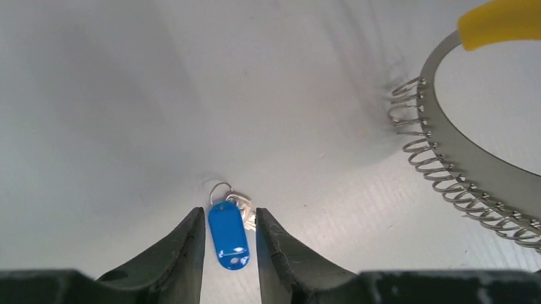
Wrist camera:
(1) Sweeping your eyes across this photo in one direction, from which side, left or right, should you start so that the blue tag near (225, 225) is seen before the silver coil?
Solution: left
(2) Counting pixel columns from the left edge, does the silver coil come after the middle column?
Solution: yes
